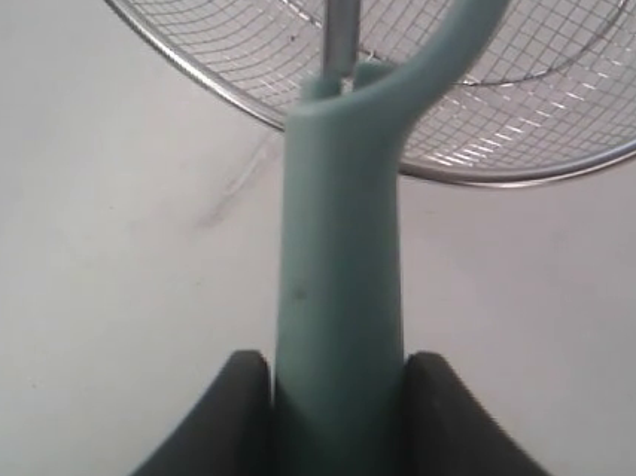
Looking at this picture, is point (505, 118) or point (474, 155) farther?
point (505, 118)

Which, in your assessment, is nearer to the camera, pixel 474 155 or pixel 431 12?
pixel 474 155

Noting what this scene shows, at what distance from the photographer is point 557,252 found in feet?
0.946

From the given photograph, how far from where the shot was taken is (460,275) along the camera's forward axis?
29.9 centimetres

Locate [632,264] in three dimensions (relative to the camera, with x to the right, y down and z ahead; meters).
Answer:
(0.120, 0.010, 0.281)

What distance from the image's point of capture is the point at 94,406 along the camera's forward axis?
13.62 inches

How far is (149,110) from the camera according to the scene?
0.339 m

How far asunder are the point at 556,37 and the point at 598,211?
70 millimetres

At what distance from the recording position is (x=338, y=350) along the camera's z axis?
4.09 inches

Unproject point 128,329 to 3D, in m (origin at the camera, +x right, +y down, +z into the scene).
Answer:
(-0.087, 0.042, 0.341)

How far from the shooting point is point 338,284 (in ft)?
0.346

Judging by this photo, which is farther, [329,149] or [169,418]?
[169,418]

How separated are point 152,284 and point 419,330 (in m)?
0.123

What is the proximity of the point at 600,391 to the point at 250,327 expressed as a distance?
145 millimetres

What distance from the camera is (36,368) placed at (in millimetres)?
355

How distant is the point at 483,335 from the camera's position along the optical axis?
0.973 feet

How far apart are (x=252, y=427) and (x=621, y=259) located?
223mm

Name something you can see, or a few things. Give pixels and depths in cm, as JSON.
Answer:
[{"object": "basket", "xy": [569, 113], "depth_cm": 27.8}, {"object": "peeler", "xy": [341, 338], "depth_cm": 10.4}]
